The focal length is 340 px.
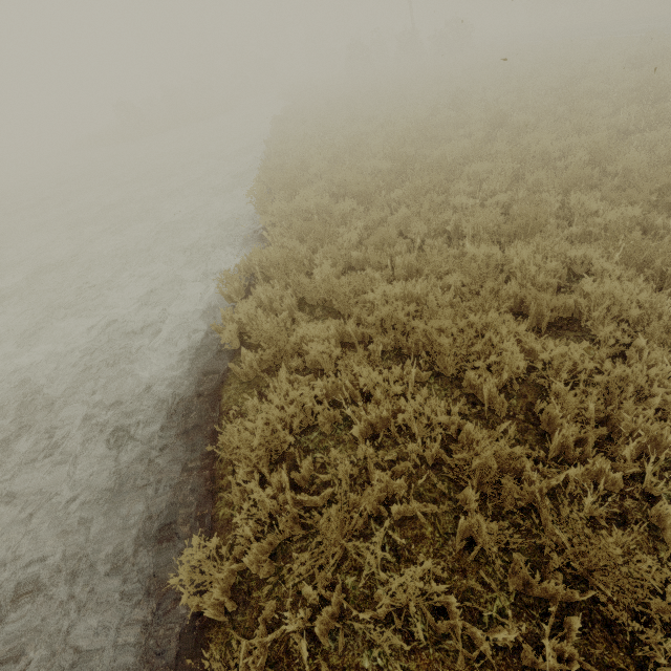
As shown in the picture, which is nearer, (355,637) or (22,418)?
(355,637)

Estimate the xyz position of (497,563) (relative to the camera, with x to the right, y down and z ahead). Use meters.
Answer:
(1.06, 1.49, 2.20)

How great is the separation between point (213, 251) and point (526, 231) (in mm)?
6490

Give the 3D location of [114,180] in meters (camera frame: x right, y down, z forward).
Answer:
(-11.13, -7.80, 16.92)

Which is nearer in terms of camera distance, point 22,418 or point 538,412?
point 538,412

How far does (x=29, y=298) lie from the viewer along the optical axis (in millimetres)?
7902

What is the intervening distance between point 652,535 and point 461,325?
2167mm

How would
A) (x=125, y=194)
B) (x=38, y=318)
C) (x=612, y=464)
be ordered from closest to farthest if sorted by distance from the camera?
1. (x=612, y=464)
2. (x=38, y=318)
3. (x=125, y=194)

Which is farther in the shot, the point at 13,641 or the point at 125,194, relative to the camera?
the point at 125,194

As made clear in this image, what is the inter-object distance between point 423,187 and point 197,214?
7.20 metres

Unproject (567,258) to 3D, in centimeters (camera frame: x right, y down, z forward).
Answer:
(312, -103, 450)

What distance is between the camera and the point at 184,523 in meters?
3.08

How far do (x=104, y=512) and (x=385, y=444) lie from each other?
115 inches

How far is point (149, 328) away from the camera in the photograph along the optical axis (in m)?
5.86

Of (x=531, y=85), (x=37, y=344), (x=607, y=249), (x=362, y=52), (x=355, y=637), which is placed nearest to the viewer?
(x=355, y=637)

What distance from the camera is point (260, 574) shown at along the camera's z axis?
243 cm

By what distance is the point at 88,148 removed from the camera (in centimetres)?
3138

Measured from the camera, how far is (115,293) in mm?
7234

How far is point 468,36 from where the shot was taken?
2739 cm

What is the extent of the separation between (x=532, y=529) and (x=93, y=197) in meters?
19.0

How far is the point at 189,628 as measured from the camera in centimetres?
248

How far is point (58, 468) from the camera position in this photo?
392cm
